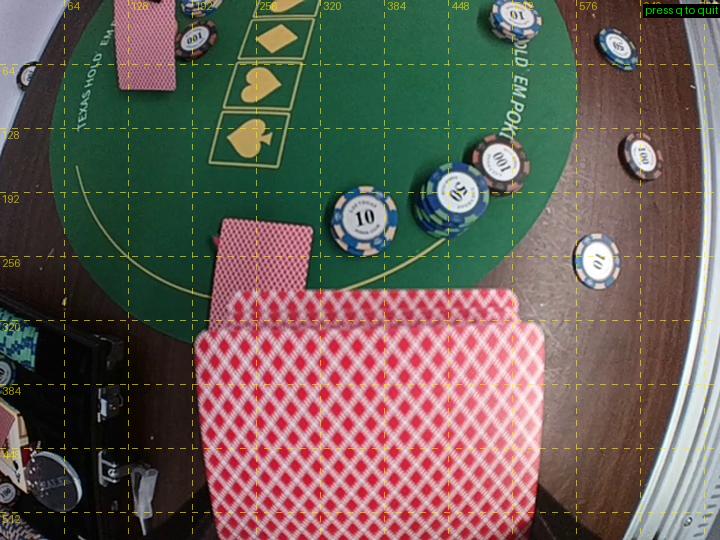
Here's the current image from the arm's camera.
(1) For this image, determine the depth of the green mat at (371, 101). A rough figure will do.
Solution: The camera is separated from the green mat at (371, 101) by 25 cm.
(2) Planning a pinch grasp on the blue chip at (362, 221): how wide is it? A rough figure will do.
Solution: The blue chip at (362, 221) is roughly 4 cm across.
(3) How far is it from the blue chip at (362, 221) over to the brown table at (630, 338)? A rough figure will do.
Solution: The actual distance between the blue chip at (362, 221) and the brown table at (630, 338) is close to 22 cm.
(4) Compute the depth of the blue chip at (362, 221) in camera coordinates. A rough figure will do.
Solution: From the look of it, the blue chip at (362, 221) is 23 cm from the camera.
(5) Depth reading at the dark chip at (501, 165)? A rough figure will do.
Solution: Measured from the camera, the dark chip at (501, 165) is 23 cm away.
